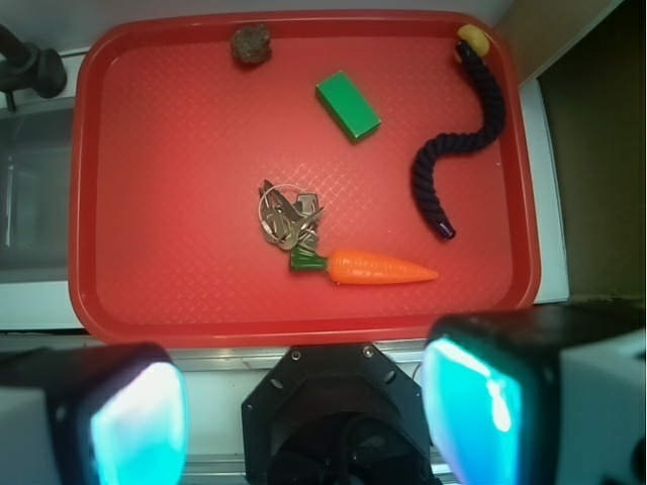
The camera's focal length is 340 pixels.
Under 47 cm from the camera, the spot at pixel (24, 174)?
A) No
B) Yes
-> B
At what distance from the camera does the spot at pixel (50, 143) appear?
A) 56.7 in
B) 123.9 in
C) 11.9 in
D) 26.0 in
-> C
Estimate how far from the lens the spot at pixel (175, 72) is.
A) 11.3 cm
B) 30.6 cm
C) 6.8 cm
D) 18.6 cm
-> B
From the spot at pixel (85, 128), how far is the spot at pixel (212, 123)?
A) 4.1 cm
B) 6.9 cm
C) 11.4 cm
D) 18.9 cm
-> C
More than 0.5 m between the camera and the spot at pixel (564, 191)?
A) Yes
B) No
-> B
